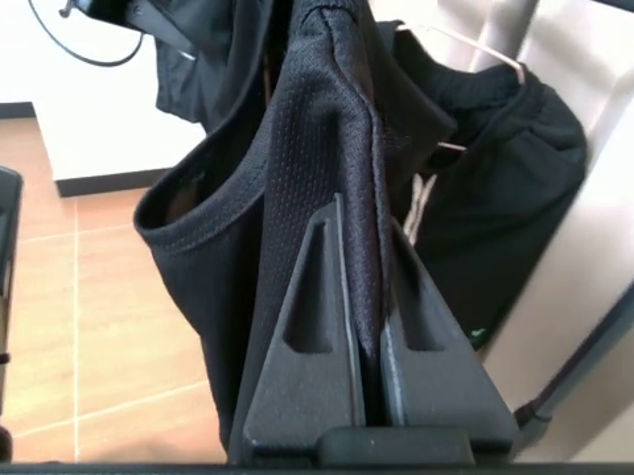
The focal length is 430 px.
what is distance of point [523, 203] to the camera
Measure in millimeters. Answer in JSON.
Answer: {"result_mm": 497}
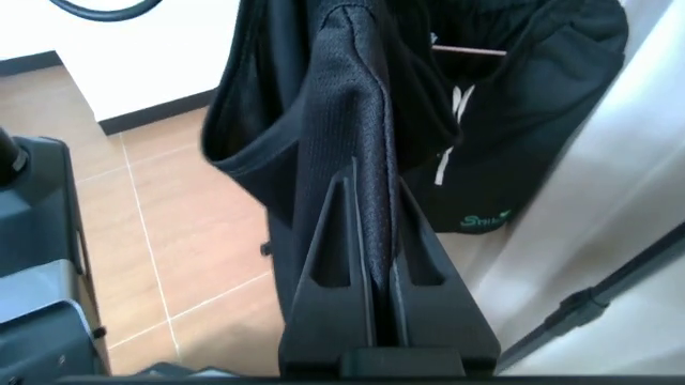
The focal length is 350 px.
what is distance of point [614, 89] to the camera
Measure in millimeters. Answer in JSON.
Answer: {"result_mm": 407}
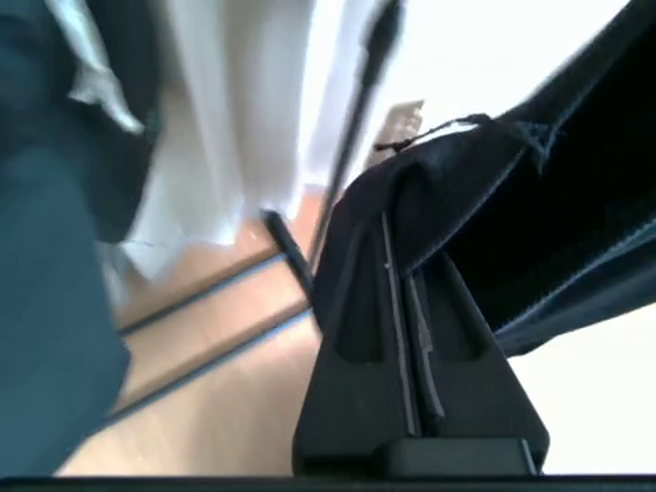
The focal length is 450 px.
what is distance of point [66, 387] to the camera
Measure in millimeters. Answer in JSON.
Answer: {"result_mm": 390}
